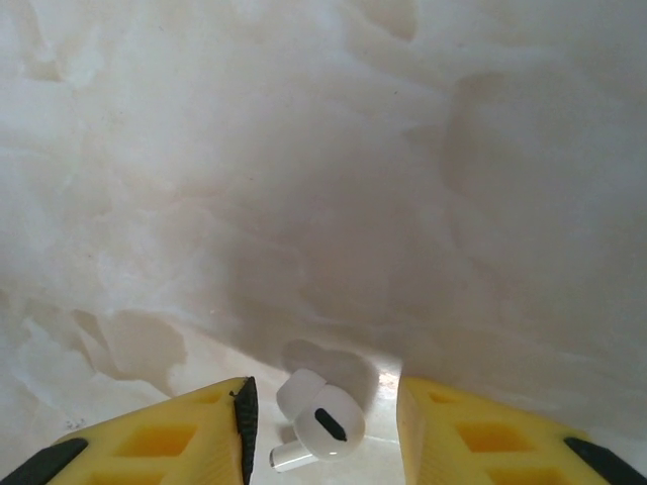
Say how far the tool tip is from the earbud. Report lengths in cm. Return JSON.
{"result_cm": 0.5}

